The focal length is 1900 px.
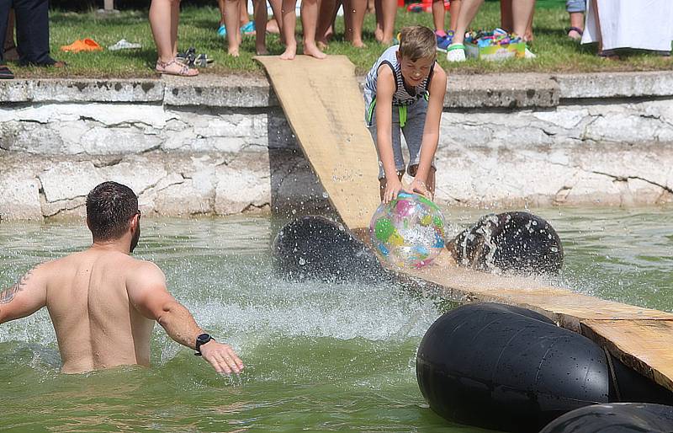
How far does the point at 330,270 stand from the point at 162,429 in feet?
17.4

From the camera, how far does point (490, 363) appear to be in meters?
7.86

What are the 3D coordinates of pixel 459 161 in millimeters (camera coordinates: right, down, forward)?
(1181, -528, 18253)

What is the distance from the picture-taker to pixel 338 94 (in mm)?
17538

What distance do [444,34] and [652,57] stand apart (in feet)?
9.05

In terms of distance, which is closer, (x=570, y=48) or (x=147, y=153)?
(x=147, y=153)

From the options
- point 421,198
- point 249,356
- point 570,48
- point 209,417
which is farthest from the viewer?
point 570,48

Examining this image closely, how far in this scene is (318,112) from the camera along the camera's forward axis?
1688 centimetres

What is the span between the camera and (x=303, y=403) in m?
8.85

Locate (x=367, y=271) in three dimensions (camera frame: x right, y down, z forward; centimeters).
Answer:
(21, 37, 1272)

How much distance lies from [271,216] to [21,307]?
9117 mm

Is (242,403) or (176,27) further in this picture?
(176,27)

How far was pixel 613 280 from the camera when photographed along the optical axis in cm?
1325

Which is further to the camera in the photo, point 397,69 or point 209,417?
point 397,69

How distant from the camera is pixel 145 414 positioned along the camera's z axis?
8471 millimetres

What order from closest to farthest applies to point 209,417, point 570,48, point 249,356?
point 209,417 < point 249,356 < point 570,48

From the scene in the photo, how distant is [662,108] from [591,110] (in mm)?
719

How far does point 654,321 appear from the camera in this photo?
8.73 m

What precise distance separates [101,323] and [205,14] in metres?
22.5

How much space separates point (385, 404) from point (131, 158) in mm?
9109

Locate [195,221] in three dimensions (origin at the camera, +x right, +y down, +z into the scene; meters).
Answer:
(-1.30, 0.04, 17.51)

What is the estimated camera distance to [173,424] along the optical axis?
26.9ft

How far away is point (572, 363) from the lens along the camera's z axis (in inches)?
301
